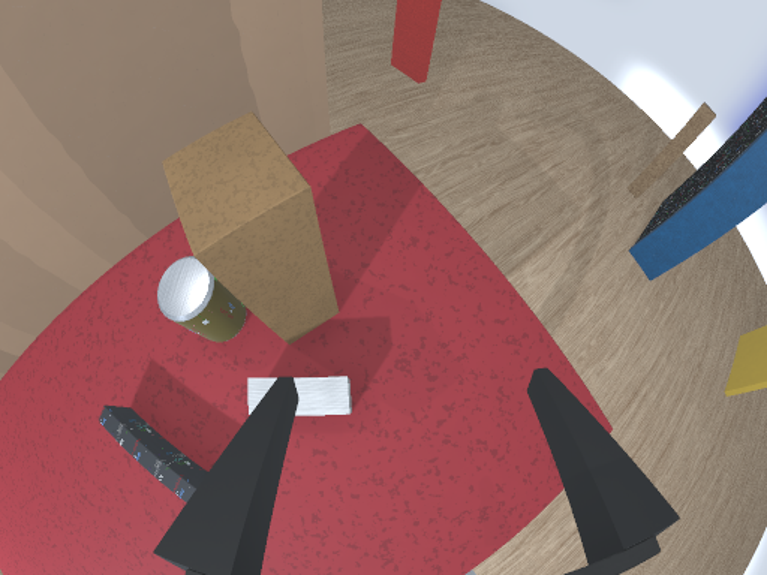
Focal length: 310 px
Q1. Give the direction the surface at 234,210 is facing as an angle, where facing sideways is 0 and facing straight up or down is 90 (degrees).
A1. 90°.

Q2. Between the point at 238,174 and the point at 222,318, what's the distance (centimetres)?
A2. 20.6 centimeters.

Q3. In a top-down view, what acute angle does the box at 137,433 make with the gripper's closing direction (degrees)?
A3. 26°.

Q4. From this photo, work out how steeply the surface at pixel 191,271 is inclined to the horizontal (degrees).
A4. 0°.

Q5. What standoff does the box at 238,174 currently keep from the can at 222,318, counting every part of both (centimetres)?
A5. 2.3 centimeters.

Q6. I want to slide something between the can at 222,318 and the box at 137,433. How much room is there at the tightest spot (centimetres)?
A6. 15.6 centimeters.

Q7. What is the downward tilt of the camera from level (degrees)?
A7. 68°.

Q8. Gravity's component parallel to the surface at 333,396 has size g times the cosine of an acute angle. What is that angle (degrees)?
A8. 90°.

